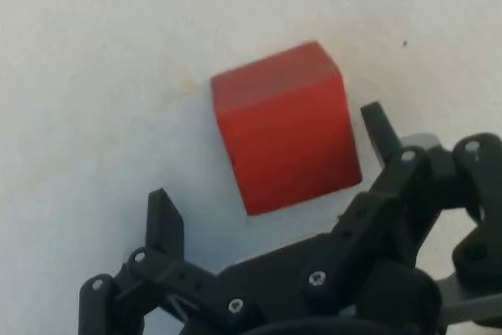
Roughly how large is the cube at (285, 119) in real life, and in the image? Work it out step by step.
Physical span ≈ 6.6 cm
Edge pixels: (266, 57), (311, 199)
Apparent span = √((311 − 266)² + (199 − 57)²) = 149 px
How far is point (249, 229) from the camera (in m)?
0.310
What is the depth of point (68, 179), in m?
0.293
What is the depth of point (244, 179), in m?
0.238
